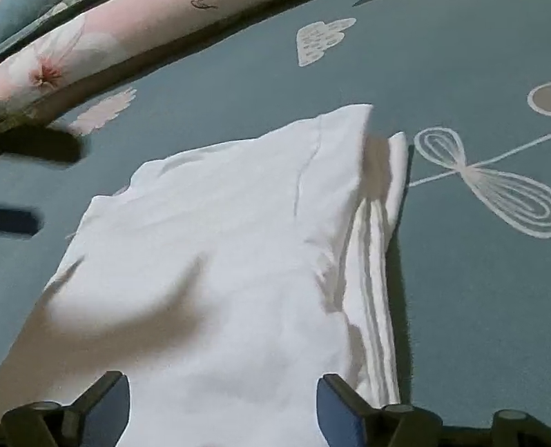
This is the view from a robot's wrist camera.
The surface at (x=327, y=26) and the folded white cotton garment at pixel (x=243, y=268) are 405 mm apart.
Of the surface at (x=369, y=279) and the surface at (x=121, y=17), the one farther from the camera is the surface at (x=121, y=17).
Looking through the camera, the folded white cotton garment at pixel (x=243, y=268) is about 223 mm away.
